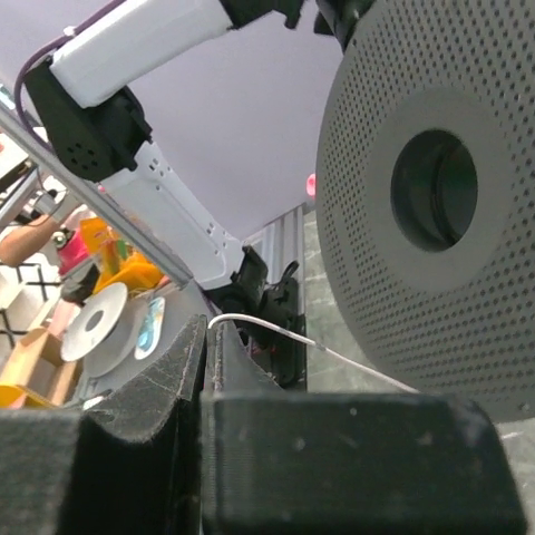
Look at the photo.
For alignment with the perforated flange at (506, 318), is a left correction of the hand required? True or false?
false

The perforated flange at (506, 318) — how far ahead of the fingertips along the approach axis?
Close to 2.0 centimeters.

